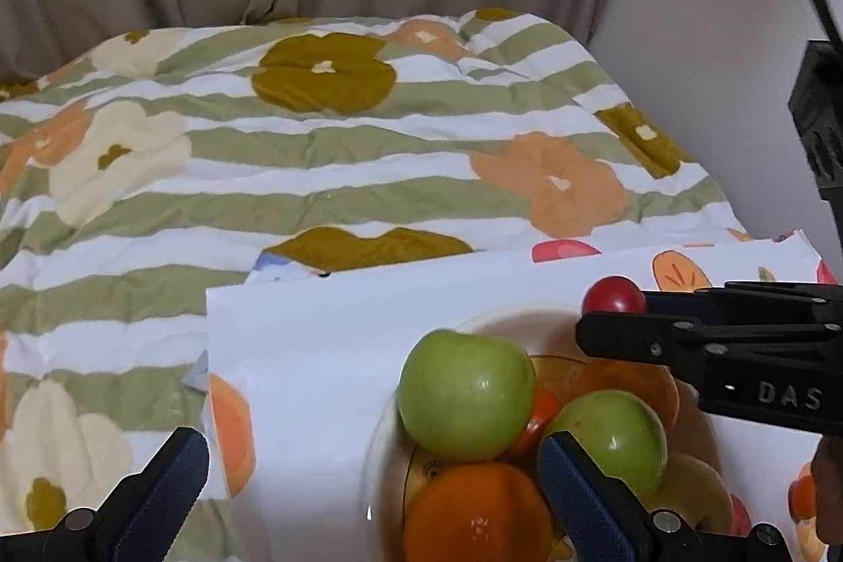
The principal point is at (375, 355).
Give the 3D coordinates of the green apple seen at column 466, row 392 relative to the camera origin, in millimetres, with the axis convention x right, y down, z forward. (30, 25, 136)
